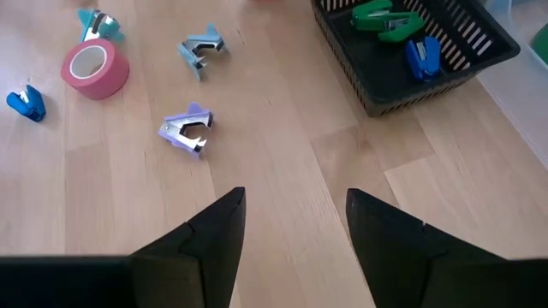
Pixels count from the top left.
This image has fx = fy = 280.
> Could the robot's hand more easily wrap fully around the blue stapler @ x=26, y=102 than around the pink tape roll?
yes
> If the lilac staple remover @ x=199, y=116 rolls and bumps the small blue staple remover @ x=101, y=26, does the small blue staple remover @ x=101, y=26 get pushed right or left as the camera sees it?
left
> Which side of the lilac staple remover @ x=199, y=116, left or right as the camera sees it, would you poke so that it slides closer to the small blue staple remover @ x=101, y=26?
right
> Standing equally far from each, which of the blue stapler or the pink tape roll would call for the longer focal length to fill the shot?
the blue stapler
> In a Cartesian frame with y pointing up over the image, would subtracting the y of the pink tape roll from the y of the lilac staple remover @ x=199, y=116 give a negative or positive number?
negative
